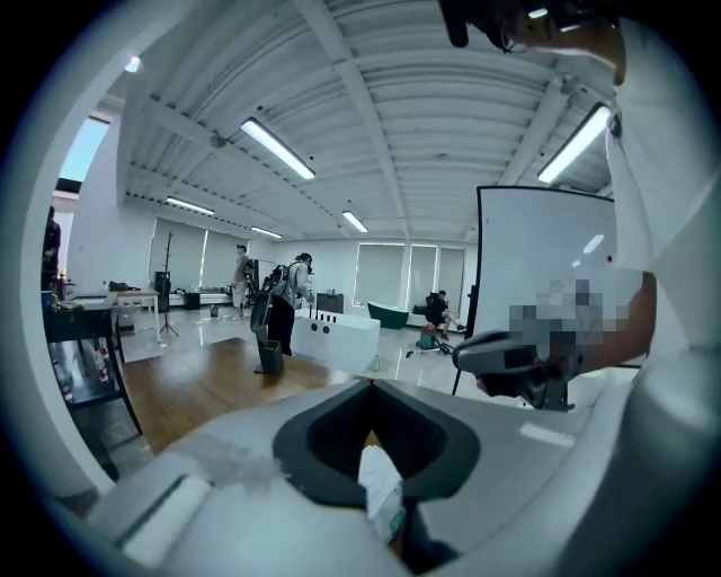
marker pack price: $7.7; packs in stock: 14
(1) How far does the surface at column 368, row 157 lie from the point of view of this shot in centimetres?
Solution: 200 centimeters
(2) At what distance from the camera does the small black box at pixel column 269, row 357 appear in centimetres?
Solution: 52 centimeters
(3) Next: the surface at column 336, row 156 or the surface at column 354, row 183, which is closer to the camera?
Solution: The surface at column 336, row 156
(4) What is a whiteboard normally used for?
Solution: Writing and drawing with markers
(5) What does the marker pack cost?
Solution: The marker pack costs $7.7.
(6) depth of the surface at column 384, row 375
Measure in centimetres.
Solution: 215 centimeters
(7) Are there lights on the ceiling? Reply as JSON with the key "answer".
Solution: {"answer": "yes"}
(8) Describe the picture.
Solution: A fisheye view of a bright white room with several people, a whiteboard, a wooden surface and long ceiling lights, with gripper parts in the foreground.
